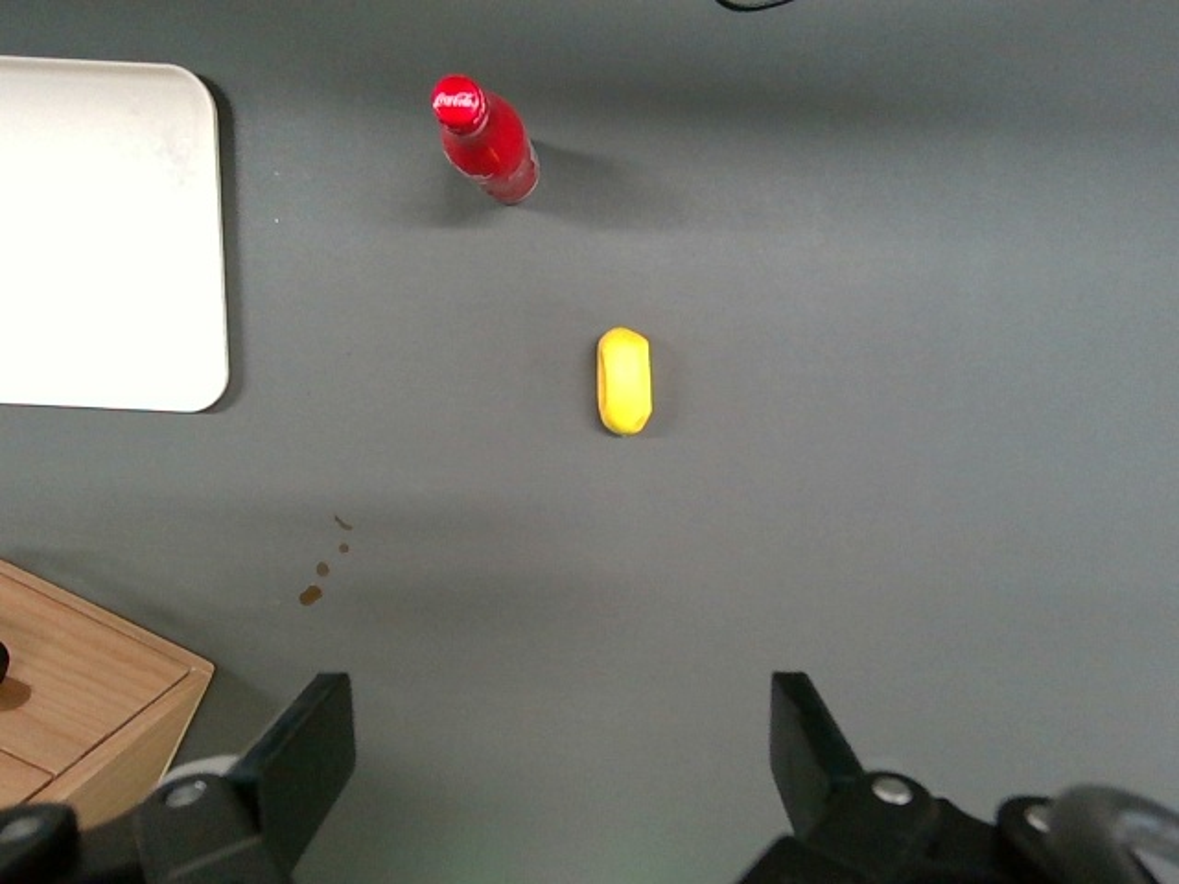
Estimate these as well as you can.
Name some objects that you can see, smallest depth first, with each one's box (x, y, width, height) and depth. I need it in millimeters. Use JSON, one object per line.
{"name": "red bottle", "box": [431, 76, 107, 128], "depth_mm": 406}
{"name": "yellow block", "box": [597, 328, 55, 108], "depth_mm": 538}
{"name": "wooden box", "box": [0, 562, 214, 265], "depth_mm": 539}
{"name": "white tray", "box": [0, 57, 228, 356], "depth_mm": 565}

